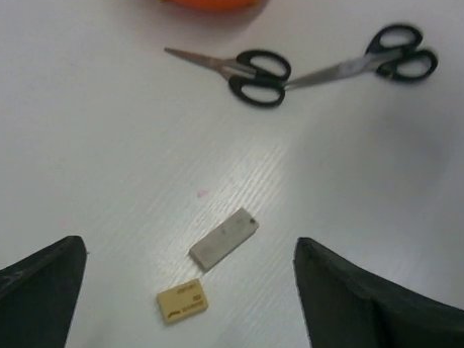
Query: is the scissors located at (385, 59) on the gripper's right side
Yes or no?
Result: Yes.
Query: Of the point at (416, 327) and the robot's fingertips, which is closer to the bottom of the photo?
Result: The point at (416, 327).
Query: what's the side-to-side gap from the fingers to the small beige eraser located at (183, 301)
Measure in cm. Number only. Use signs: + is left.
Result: 0.8
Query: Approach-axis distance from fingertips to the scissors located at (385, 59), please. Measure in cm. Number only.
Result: 26.0
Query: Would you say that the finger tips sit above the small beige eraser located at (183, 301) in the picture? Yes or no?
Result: Yes.
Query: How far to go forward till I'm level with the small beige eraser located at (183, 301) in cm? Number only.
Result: 4.0
